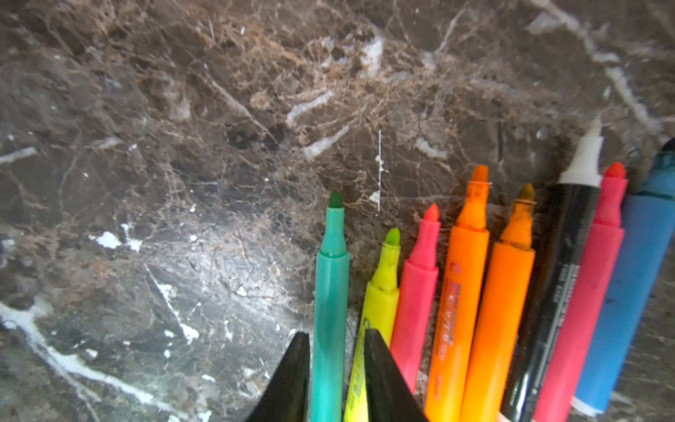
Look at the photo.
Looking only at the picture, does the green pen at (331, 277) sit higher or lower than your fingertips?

Higher

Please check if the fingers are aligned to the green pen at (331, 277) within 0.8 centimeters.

No

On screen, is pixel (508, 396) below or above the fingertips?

Below

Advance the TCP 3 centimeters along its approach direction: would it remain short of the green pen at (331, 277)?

No

